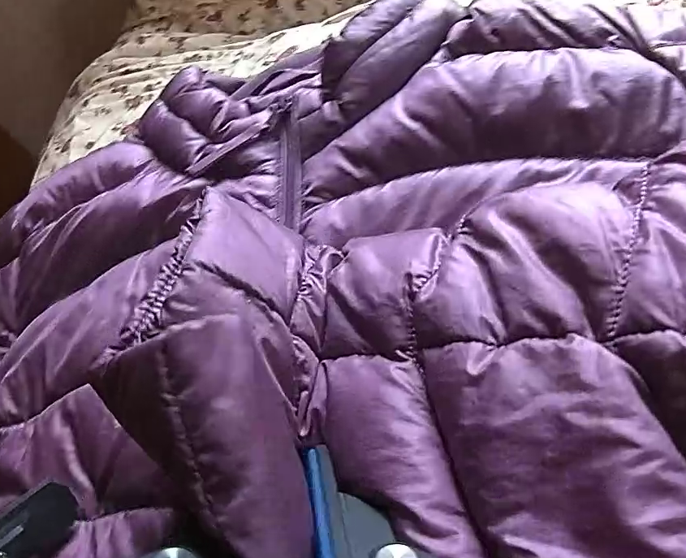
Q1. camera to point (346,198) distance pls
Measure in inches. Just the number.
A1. 6.9

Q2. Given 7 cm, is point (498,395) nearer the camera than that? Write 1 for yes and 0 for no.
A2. 0

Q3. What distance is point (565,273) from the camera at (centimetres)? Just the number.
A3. 11.9

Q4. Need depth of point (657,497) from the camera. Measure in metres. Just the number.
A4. 0.081

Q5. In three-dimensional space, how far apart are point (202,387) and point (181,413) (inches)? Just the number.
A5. 0.2

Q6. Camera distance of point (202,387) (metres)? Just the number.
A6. 0.082

